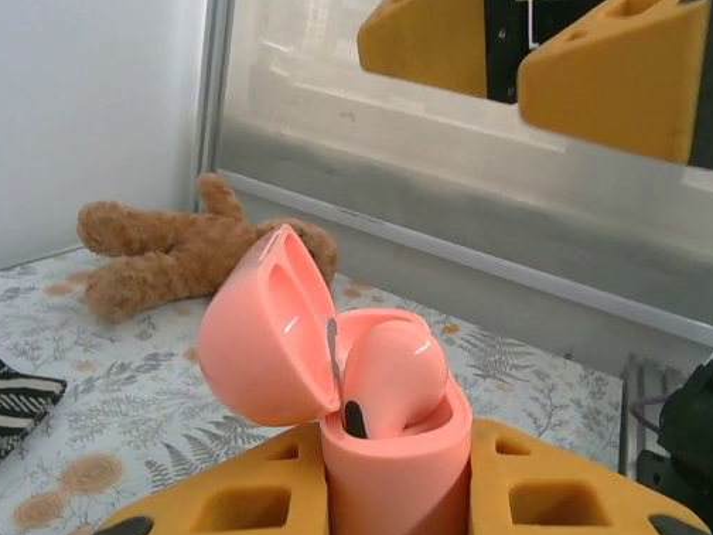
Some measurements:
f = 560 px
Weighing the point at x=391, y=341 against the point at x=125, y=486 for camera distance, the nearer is the point at x=391, y=341.
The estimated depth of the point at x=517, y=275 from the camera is 836 mm.
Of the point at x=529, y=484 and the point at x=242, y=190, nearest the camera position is the point at x=529, y=484.
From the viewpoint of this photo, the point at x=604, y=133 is 123 mm away.
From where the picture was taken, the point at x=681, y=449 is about 409 mm away.
